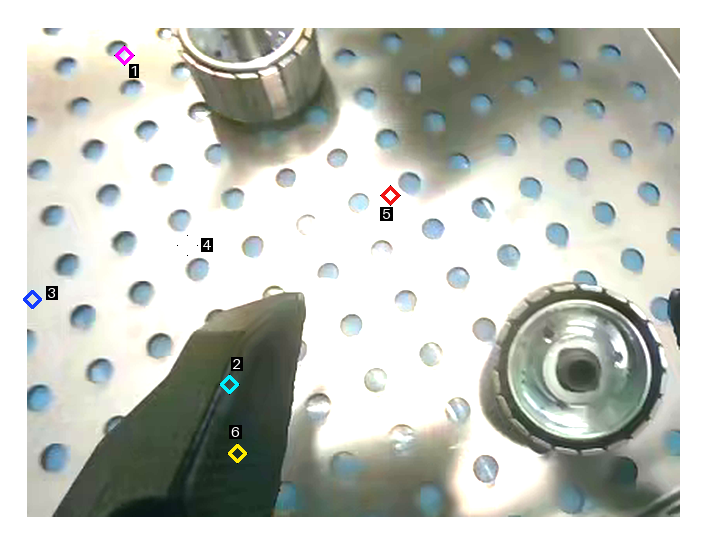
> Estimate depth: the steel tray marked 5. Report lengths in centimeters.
approx. 16.8 cm
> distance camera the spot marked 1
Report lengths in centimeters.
approx. 18.8 cm
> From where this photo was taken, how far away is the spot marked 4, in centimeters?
approx. 16.8 cm
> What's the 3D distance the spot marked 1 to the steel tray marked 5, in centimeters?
approx. 9.1 cm
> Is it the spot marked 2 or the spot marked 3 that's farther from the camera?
the spot marked 3
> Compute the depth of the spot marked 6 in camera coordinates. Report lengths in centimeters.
approx. 7.3 cm
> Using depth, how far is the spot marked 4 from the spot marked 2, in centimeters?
approx. 10.0 cm
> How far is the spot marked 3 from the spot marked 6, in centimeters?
approx. 11.7 cm
